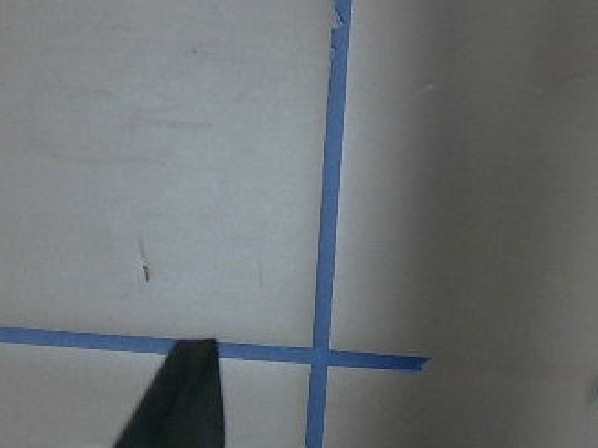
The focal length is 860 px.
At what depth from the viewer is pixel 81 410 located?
545 millimetres

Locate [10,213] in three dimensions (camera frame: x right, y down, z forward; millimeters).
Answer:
(-162, -7, 512)

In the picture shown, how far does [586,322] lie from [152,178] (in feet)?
0.857

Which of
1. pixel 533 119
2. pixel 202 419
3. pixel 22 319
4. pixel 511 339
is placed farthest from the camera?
pixel 22 319

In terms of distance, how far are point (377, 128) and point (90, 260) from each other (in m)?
0.183

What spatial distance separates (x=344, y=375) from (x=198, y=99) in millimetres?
182

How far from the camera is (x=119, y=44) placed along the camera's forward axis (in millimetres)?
474

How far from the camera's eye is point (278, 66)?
1.528 ft

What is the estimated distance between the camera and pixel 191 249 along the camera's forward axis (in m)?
0.505

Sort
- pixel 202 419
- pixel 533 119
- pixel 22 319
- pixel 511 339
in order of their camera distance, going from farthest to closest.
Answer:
pixel 22 319
pixel 511 339
pixel 533 119
pixel 202 419

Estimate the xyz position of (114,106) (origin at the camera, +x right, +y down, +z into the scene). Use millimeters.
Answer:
(-101, -65, 485)

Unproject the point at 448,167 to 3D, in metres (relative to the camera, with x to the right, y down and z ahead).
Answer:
(0.083, -0.031, 0.470)

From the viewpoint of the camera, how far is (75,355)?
53.4 cm

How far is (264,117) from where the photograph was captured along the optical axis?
1.560 feet

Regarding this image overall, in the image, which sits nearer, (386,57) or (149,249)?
(386,57)

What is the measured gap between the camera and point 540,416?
1.665 feet

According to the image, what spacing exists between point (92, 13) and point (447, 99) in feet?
0.645

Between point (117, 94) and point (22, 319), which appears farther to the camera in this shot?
point (22, 319)

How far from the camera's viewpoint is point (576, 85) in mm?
446

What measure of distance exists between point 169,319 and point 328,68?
0.175m

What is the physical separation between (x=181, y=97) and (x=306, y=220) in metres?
0.097

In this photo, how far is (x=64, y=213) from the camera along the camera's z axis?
1.666ft
